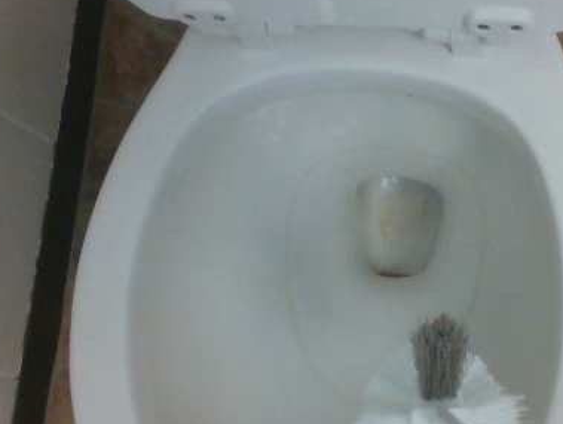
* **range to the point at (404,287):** 78 cm
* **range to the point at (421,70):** 59 cm
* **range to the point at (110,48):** 106 cm
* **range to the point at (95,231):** 62 cm
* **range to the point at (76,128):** 106 cm
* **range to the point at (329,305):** 76 cm
